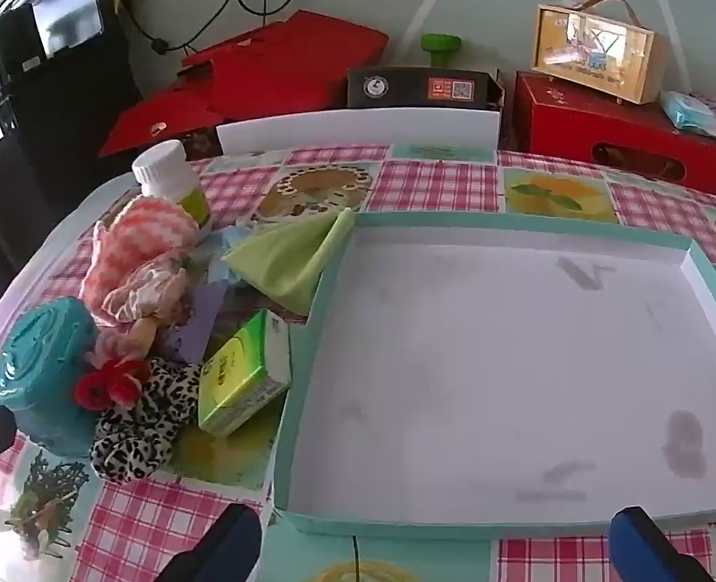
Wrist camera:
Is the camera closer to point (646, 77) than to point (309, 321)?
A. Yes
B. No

B. No

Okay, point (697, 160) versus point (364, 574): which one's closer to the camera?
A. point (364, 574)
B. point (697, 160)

A. point (364, 574)

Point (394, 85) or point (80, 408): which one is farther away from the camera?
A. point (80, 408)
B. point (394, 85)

B. point (394, 85)

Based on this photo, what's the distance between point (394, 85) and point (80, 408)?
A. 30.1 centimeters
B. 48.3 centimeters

B. 48.3 centimeters

